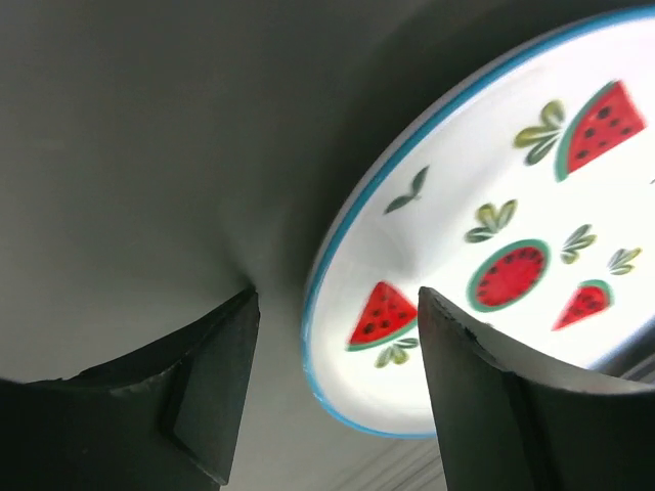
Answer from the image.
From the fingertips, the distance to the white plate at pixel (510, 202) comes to 7 cm.
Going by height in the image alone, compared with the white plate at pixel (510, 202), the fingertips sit lower.
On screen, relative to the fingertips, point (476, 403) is lower.
